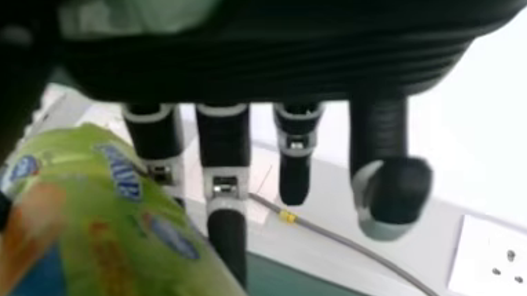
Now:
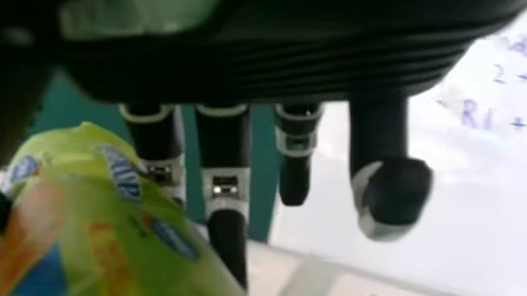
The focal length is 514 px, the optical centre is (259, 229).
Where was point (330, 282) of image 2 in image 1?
[185, 134]
